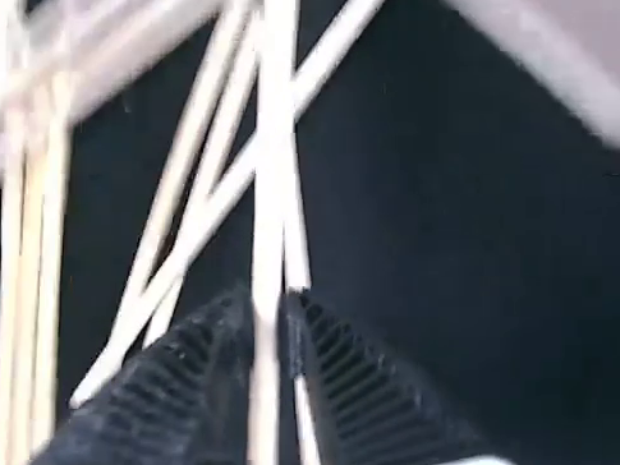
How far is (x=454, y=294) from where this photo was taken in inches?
8.02

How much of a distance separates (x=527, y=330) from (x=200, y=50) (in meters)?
0.149

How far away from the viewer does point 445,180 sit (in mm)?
202

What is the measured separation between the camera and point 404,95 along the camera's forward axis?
0.200 meters

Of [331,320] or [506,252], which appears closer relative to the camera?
[331,320]

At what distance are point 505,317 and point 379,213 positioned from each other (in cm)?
5.8

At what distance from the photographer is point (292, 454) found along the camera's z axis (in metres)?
0.188

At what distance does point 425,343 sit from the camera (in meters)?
0.203

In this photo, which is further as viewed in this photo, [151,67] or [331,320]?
[151,67]

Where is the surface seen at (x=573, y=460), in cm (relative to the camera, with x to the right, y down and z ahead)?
(9.4, 8.2, 21.0)

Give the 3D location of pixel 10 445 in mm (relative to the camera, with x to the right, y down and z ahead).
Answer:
(-95, 68, 186)

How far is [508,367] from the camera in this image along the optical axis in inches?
8.13

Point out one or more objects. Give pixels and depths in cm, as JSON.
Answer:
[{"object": "basket", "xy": [572, 18], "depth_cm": 19.9}]

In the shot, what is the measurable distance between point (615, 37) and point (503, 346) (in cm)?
11.1

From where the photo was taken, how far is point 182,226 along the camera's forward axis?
0.628 ft

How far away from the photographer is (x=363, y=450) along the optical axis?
0.089 meters

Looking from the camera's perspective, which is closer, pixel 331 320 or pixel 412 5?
pixel 331 320

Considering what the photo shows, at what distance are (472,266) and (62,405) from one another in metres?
0.145
